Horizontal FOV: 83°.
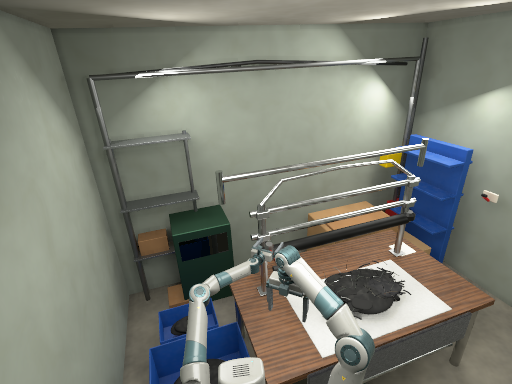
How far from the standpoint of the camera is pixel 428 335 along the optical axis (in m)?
1.882

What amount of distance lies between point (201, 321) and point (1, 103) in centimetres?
130.7

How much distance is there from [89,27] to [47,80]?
24.30 inches

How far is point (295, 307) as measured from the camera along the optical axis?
6.712ft

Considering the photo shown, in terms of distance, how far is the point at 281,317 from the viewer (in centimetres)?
198.5

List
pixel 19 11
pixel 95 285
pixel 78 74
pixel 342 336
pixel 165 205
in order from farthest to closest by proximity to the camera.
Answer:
pixel 165 205, pixel 78 74, pixel 95 285, pixel 19 11, pixel 342 336

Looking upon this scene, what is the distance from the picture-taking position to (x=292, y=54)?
2.820m

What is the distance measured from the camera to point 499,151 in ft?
8.925

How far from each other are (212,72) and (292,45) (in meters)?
0.867

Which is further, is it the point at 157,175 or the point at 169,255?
the point at 169,255

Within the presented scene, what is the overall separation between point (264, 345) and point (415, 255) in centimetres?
156.3

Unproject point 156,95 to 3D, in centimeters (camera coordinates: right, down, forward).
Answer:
(-87.7, -85.1, 257.0)

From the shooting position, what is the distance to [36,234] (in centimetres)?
137.4

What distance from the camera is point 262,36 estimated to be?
8.756 feet

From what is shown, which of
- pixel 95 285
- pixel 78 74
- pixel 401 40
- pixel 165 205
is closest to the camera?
pixel 95 285

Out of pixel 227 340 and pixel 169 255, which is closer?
pixel 227 340

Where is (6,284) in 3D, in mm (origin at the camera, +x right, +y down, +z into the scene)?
(-921, 342, 1076)

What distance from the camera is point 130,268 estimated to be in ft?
10.269

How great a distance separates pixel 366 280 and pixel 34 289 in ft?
6.349

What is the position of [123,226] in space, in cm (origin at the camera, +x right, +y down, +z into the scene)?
(-133.1, 34.7, 292.7)

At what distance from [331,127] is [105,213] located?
2.526m

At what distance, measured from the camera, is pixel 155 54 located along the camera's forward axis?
244.8 centimetres

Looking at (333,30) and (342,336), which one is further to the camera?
(333,30)
